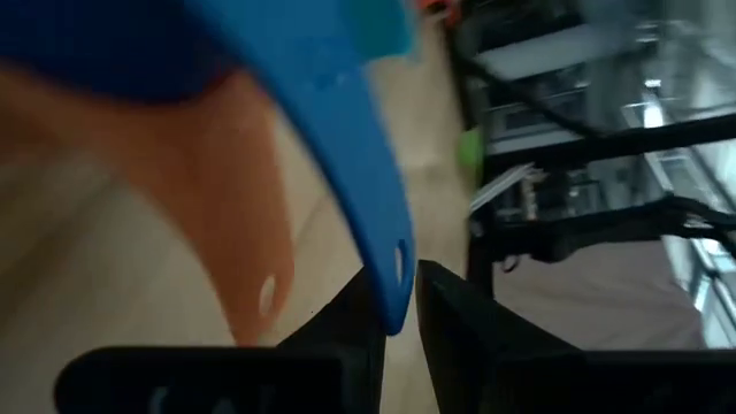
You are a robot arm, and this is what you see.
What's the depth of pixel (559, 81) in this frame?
5291 millimetres
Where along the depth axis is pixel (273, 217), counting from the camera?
176 millimetres
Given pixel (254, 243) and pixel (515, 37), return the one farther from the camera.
Pixel (515, 37)
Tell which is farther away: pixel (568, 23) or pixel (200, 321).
Pixel (568, 23)
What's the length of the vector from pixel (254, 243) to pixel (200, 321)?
40 millimetres
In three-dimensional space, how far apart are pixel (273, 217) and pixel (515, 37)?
6189 millimetres
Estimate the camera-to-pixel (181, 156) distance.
134 millimetres
